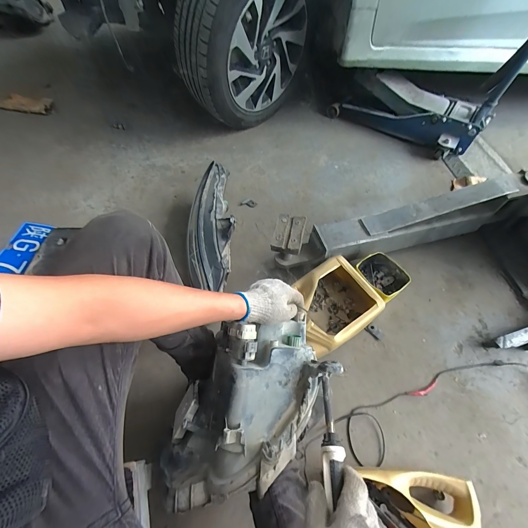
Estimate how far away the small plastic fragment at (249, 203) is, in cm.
103.7
